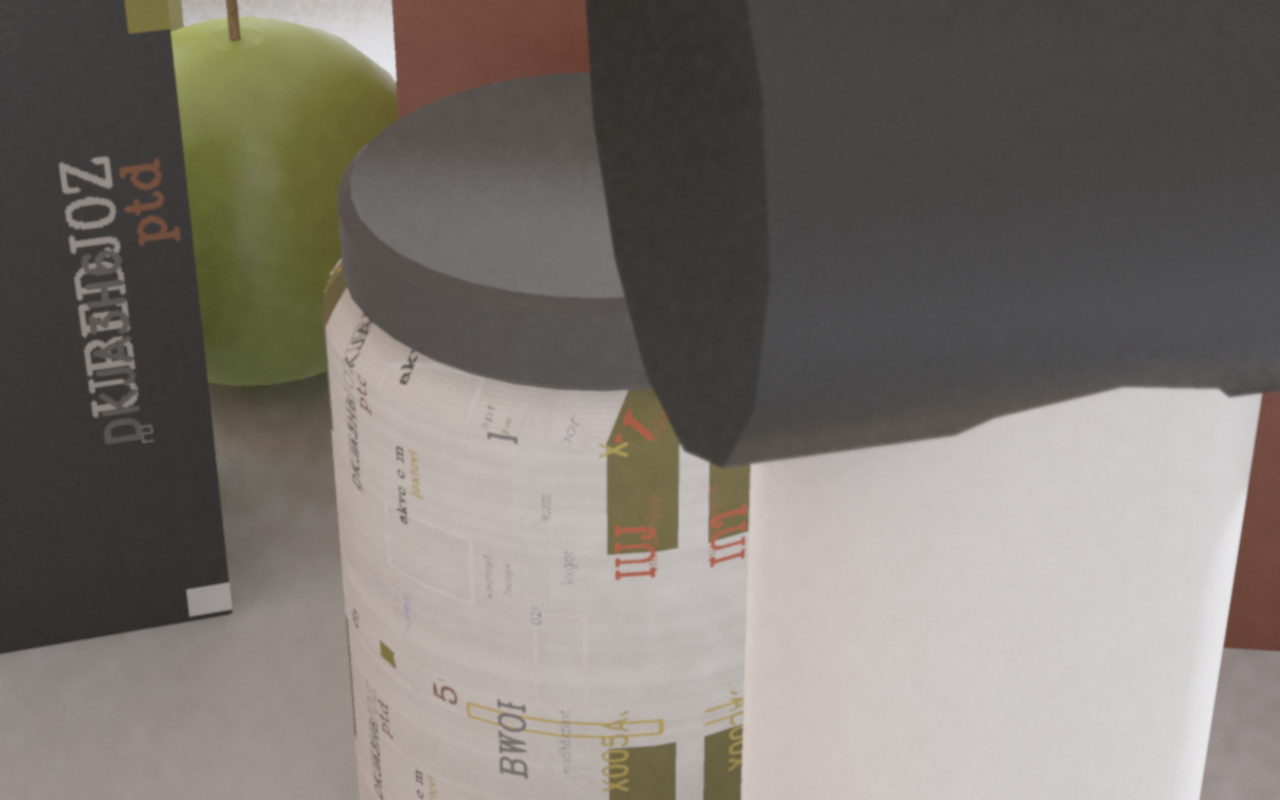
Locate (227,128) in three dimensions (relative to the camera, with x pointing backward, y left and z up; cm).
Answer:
(-50.8, 8.4, 5.5)

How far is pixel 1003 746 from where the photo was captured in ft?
0.768

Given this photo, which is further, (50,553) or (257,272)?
(257,272)

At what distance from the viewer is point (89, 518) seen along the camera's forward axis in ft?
1.514

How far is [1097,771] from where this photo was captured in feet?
0.779

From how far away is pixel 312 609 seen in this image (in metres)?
0.484

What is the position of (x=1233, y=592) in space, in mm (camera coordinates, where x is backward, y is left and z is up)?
(-467, -111, -36)

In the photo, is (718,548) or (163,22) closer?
(718,548)

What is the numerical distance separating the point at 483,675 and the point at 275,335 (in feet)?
0.550

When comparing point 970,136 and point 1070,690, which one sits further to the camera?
point 1070,690

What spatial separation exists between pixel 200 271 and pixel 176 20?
0.222 m

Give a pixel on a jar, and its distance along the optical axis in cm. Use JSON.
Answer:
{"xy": [519, 480], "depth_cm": 35.0}

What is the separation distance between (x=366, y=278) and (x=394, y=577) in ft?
0.155

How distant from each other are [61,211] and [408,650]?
0.108 meters

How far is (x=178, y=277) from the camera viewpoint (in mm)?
442

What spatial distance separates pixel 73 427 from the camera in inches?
17.75

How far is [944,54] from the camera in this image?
0.189 m

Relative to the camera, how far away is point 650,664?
366 mm
